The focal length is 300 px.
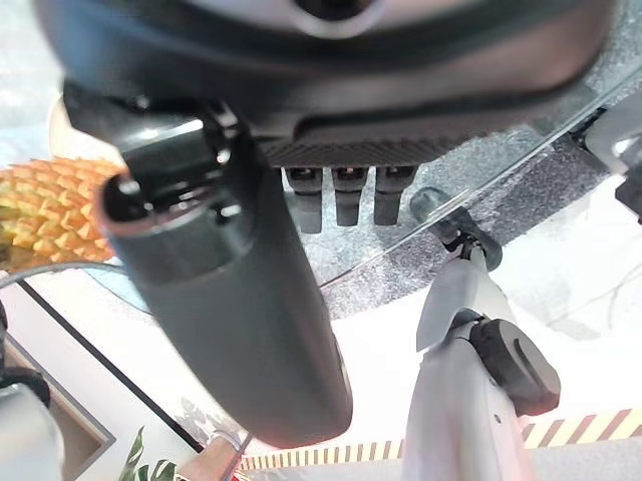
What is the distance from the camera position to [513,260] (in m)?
0.674

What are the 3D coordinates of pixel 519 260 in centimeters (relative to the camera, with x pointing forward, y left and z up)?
(66.9, -45.0, -2.2)

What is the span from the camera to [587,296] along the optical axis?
65.4 centimetres

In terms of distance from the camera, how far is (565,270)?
64.6 cm

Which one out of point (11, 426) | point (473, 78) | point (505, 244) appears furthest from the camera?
point (505, 244)

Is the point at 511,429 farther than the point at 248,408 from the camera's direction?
Yes

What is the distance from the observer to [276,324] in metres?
0.063

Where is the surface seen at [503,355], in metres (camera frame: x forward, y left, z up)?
(0.245, -0.152, -0.086)

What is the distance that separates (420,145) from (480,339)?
0.842ft

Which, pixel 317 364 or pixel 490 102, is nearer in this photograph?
pixel 490 102

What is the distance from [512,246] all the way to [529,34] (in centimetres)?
73.8

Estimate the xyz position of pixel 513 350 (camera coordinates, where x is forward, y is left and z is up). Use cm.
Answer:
(25.0, -16.3, -8.3)

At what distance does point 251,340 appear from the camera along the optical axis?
61mm

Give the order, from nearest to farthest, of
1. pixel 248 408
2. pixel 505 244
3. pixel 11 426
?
pixel 248 408
pixel 11 426
pixel 505 244

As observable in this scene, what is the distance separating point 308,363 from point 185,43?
0.065 m

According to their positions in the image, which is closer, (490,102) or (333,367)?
(490,102)

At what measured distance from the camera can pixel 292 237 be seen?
6.6 centimetres

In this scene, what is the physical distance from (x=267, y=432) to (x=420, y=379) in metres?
0.221

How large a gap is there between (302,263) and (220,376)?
0.030 metres

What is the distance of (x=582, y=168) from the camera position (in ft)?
1.816

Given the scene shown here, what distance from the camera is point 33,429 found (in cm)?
12.8

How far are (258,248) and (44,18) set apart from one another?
4.3cm

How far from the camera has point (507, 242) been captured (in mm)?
661
